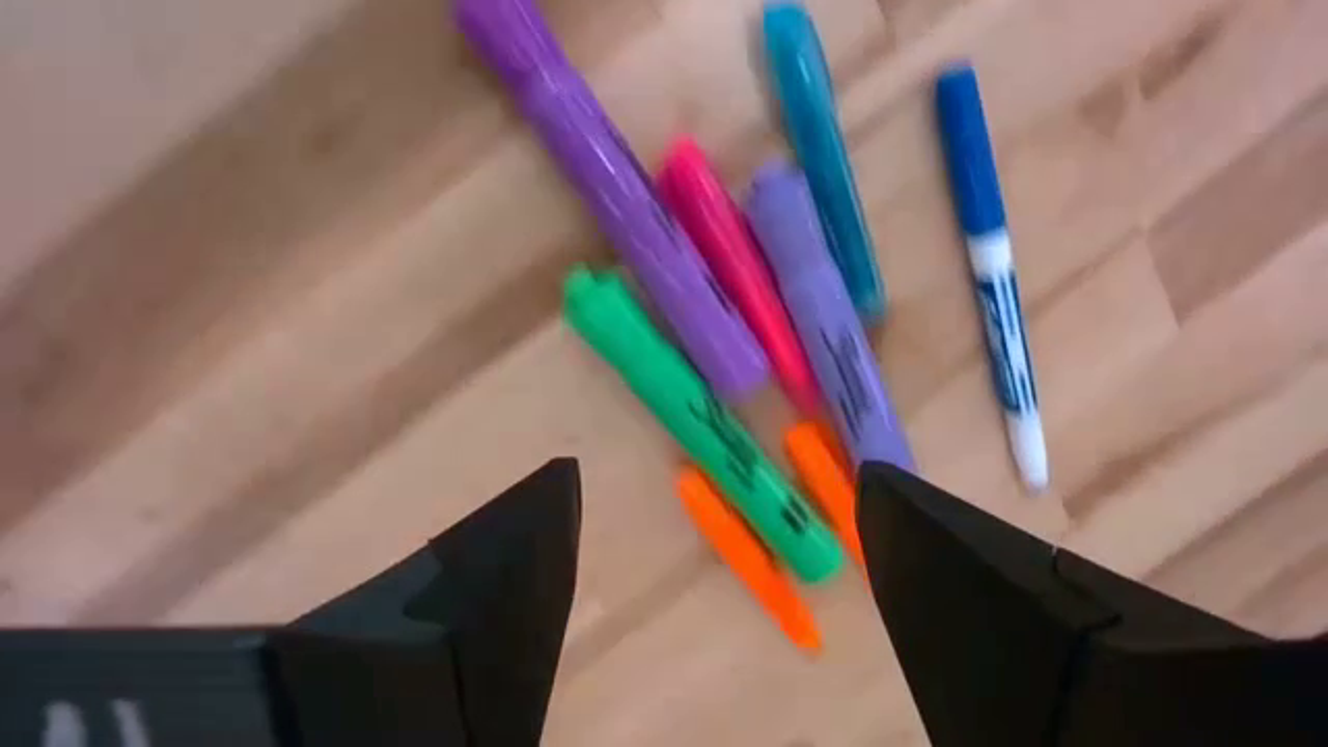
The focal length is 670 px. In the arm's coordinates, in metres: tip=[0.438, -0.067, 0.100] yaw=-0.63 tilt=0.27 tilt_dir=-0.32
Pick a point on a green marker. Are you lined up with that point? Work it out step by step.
Green marker: at (602, 310)
Spot straight below the gripper: (636, 378)
Error right in the image ≈ -0.008 m
Error up in the image ≈ 0.020 m
Image right, in the arm's axes = (cos(yaw), sin(yaw)) = (cos(-0.63), sin(-0.63)) = (0.808, -0.589)
Image up, in the arm's axes = (-sin(yaw), cos(yaw)) = (0.589, 0.808)
Move = error right × image right + error up × image up = -0.008 × (0.808, -0.589) + 0.020 × (0.589, 0.808) = (0.005, 0.021) m
Target = tip + move = (0.438, -0.067) + (0.005, 0.021) = (0.443, -0.046) m
Length of the move = √(0.005² + 0.021²) = 0.022 m
Lined up (within 0.02 m)? 0.022 ≥ 0.02, so no
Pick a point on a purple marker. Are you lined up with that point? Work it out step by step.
Purple marker: at (660, 247)
Spot straight below the gripper: (636, 378)
Error right in the image ≈ 0.006 m
Error up in the image ≈ 0.036 m
Image right, in the arm's axes = (cos(yaw), sin(yaw)) = (cos(-0.63), sin(-0.63)) = (0.808, -0.589)
Image up, in the arm's axes = (-sin(yaw), cos(yaw)) = (0.589, 0.808)
Move = error right × image right + error up × image up = 0.006 × (0.808, -0.589) + 0.036 × (0.589, 0.808) = (0.026, 0.026) m
Target = tip + move = (0.438, -0.067) + (0.026, 0.026) = (0.464, -0.041) m
Length of the move = √(0.026² + 0.026²) = 0.037 m
Lined up (within 0.02 m)? 0.037 ≥ 0.02, so no
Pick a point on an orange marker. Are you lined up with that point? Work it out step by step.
Orange marker: at (721, 526)
Spot straight below the gripper: (636, 378)
Error right in the image ≈ 0.027 m
Error up in the image ≈ -0.051 m
Image right, in the arm's axes = (cos(yaw), sin(yaw)) = (cos(-0.63), sin(-0.63)) = (0.808, -0.589)
Image up, in the arm's axes = (-sin(yaw), cos(yaw)) = (0.589, 0.808)
Move = error right × image right + error up × image up = 0.027 × (0.808, -0.589) + (-0.051) × (0.589, 0.808) = (-0.008, -0.057) m
Target = tip + move = (0.438, -0.067) + (-0.008, -0.057) = (0.430, -0.124) m
Length of the move = √((-0.008)² + (-0.057)²) = 0.058 m
Lined up (within 0.02 m)? 0.058 ≥ 0.02, so no
